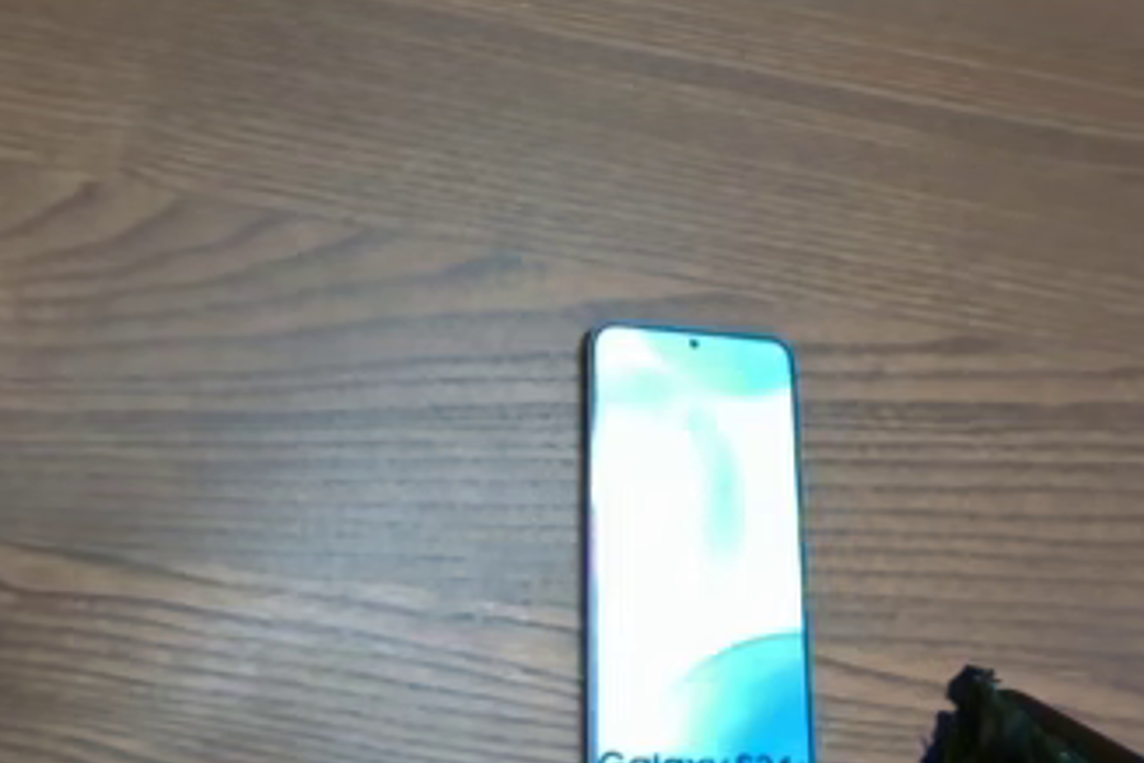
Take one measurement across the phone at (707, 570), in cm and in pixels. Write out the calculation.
Real size ≈ 7.3 cm
Edges: (589, 570), (802, 570)
Size in the image = 802 − 589 = 213 px
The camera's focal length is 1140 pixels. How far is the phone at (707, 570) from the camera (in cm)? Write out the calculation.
Depth = focal length × real size / size in the image = 1140 × 7.3 / 213 = 39.1 cm
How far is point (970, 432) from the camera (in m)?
0.414
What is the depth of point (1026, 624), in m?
0.398
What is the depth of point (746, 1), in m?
0.450
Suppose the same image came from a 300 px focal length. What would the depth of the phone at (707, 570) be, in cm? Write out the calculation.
Depth = focal length × real size / size in the image = 300 × 7.3 / 213 = 10.3 cm
